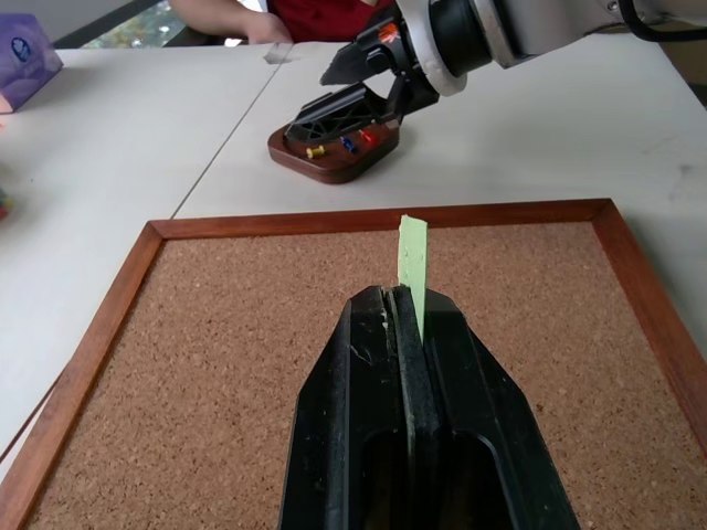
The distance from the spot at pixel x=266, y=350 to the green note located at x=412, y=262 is fifteen centimetres.
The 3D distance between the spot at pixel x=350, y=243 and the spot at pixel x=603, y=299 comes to fourteen centimetres.
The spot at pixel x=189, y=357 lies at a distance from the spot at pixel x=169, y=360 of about one centimetre.
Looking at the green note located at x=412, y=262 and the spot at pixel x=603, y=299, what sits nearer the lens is the green note located at x=412, y=262.
